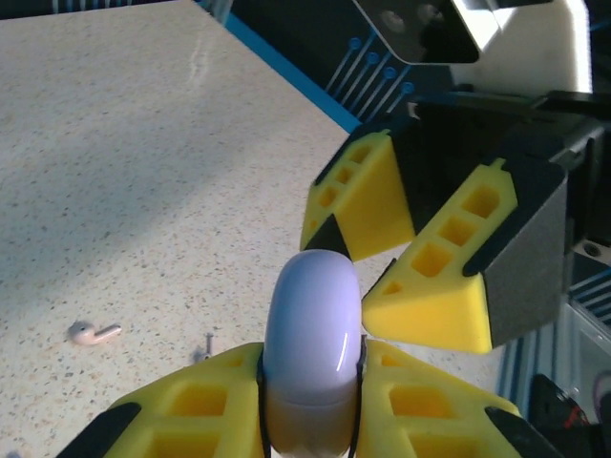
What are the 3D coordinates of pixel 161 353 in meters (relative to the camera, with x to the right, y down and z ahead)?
(-0.115, 0.100, 0.296)

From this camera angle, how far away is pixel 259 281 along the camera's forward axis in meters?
0.38

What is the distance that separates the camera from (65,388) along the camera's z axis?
0.840 ft

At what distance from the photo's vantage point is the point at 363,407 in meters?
0.06

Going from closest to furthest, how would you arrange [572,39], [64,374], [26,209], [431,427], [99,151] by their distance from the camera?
[431,427]
[572,39]
[64,374]
[26,209]
[99,151]

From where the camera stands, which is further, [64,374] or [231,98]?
[231,98]

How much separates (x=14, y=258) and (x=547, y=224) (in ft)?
1.14

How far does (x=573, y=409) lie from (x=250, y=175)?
492 millimetres

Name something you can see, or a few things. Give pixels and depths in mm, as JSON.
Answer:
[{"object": "tabletop", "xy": [143, 172], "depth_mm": 385}, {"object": "lavender charging case", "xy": [313, 324], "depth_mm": 70}]

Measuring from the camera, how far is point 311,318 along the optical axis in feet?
0.23

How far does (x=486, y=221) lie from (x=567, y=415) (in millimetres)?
489

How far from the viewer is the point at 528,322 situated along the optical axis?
121mm

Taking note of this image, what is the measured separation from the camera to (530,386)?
0.46 meters

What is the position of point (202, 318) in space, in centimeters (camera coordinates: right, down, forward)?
(-9.1, 7.9, 32.8)

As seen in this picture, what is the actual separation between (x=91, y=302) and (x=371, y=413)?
29.7 cm

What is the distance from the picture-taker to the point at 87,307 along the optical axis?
29.1 centimetres

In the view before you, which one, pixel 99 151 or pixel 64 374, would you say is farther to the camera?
pixel 99 151

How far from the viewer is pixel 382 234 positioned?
0.540 feet
